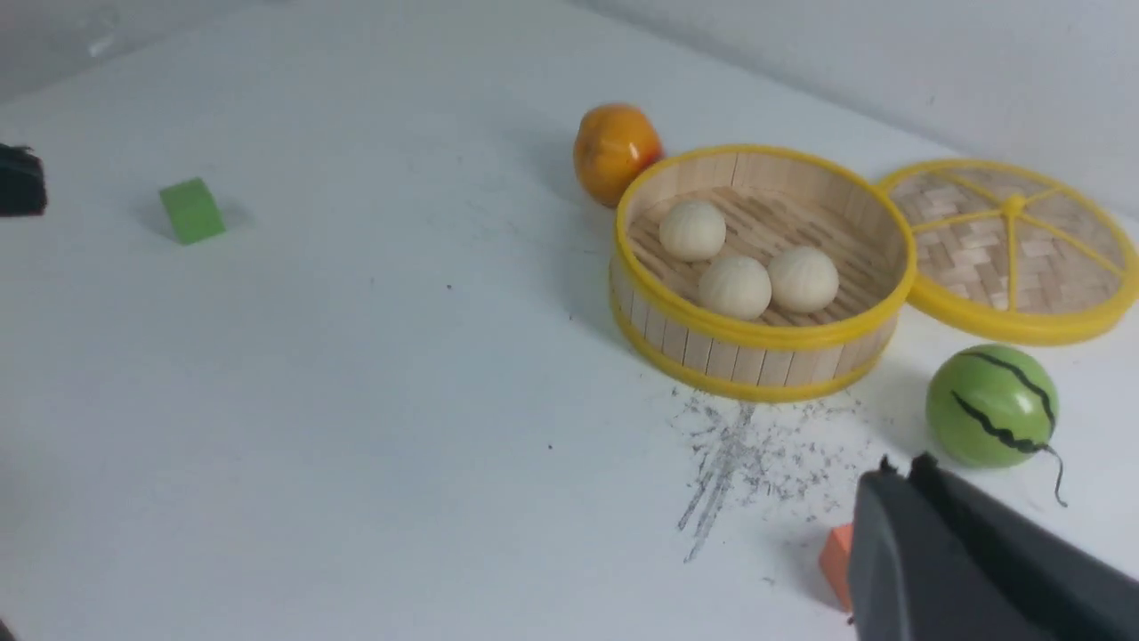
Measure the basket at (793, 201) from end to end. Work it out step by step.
Physical size ≈ 20.5 cm
Endpoints: (614, 256), (908, 291)
Size in pixels = sqrt((908 - 614)^2 + (291 - 256)^2) = 296 px
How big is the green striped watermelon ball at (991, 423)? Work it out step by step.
Physical size ≈ 7.6 cm
Endpoints: (991, 344), (991, 466)
Size in pixels = 466 - 344 = 122 px
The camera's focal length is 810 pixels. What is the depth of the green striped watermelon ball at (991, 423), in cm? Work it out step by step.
Depth = focal length * physical size / size in pixels = 810 * 7.6 / 122 = 50.5 cm
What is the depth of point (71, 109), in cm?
85.1
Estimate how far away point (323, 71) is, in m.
0.918
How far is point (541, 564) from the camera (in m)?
0.475
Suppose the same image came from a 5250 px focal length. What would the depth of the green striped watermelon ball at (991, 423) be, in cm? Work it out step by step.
Depth = focal length * physical size / size in pixels = 5250 * 7.6 / 122 = 327.0 cm
